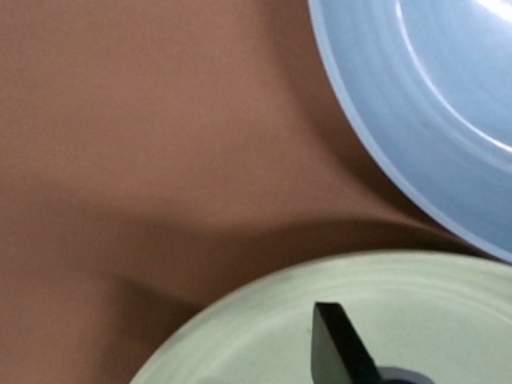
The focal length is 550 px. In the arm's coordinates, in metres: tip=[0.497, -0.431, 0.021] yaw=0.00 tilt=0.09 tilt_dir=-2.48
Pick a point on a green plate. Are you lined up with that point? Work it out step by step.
Green plate: pixel (464, 312)
Going straight down, the gripper lands at: (163, 287)
Error right in the picture: about 0.100 m
Error up in the picture: about -0.004 m
Picture right, in the arm's axes = (cos(yaw), sin(yaw)) = (cos(0.00), sin(0.00)) = (1.000, 0.000)
Picture up, in the arm's axes = (-sin(yaw), cos(yaw)) = (0.000, 1.000)
Move = error right * picture right + error up * picture up = 0.100 * (1.000, 0.000) + (-0.004) * (0.000, 1.000) = (0.100, -0.004) m
Goal = tip + move = (0.497, -0.431) + (0.100, -0.004) = (0.597, -0.435) m
Length of the move = sqrt(0.100^2 + (-0.004)^2) = 0.100 m
Lined up (within 0.02 m)? 0.100 >= 0.02, so no
